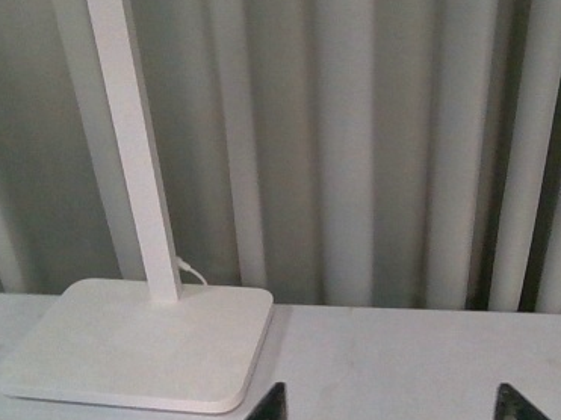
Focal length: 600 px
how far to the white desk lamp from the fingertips Roughly 17.6in
